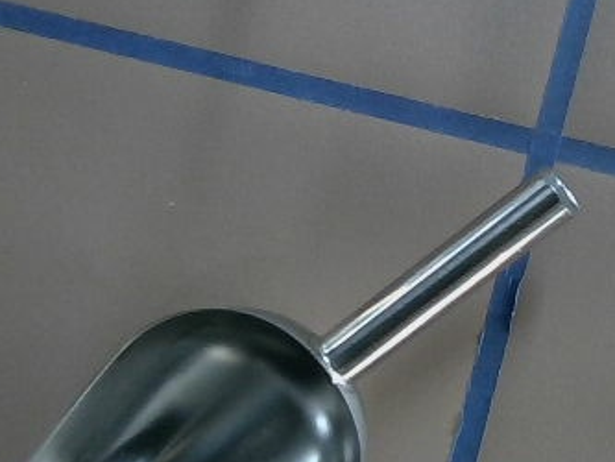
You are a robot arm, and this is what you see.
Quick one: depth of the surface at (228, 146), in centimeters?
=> I'd say 33.7 centimeters.
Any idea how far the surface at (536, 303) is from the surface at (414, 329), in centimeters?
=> That's roughly 6.4 centimeters.
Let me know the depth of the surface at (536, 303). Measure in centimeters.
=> Roughly 31.4 centimeters.
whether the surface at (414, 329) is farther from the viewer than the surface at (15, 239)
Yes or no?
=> no
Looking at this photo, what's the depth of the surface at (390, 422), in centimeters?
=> Depth: 31.9 centimeters.
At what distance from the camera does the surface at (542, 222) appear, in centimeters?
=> Around 26.2 centimeters.
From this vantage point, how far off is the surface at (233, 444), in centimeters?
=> 29.8 centimeters from the camera.
